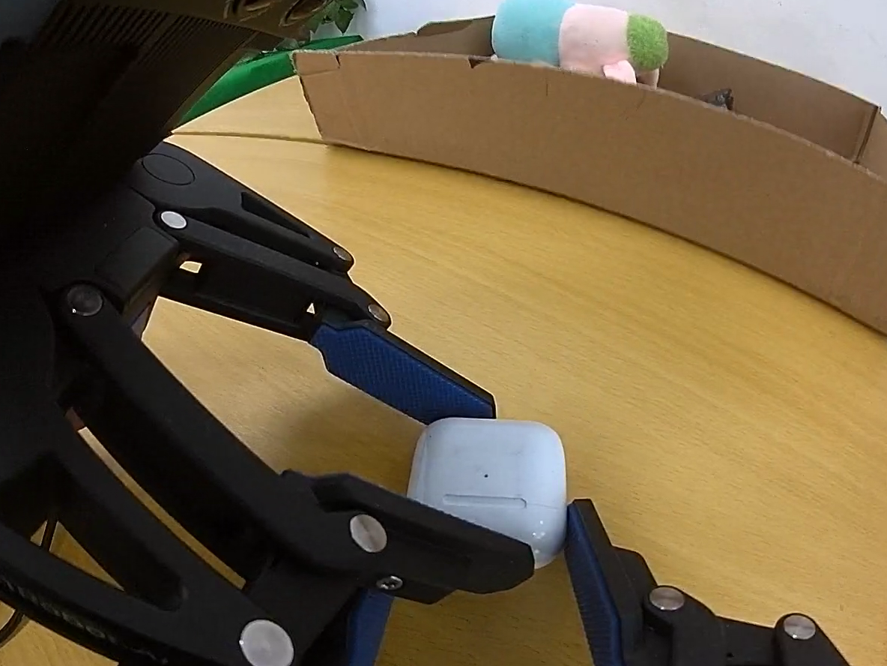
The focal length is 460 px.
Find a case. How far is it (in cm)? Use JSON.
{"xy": [492, 480], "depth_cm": 11.5}
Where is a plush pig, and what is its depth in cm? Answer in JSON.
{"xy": [578, 37], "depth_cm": 34.4}
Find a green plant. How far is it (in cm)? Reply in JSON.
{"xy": [331, 15], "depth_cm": 94.6}
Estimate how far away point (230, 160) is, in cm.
35.7
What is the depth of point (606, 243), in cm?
23.0
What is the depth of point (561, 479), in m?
0.119
